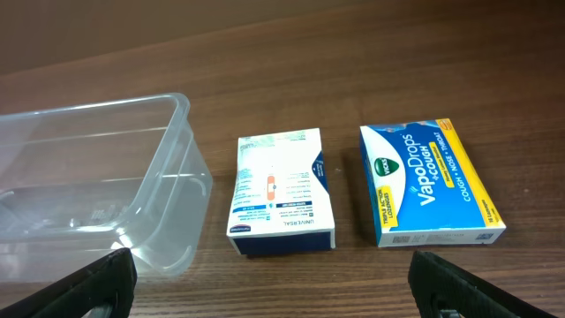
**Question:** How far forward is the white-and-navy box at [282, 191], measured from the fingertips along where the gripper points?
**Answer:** 0.124m

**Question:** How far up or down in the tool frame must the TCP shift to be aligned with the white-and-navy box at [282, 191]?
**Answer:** Down 0.047m

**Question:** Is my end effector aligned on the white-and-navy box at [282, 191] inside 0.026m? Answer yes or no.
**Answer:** No

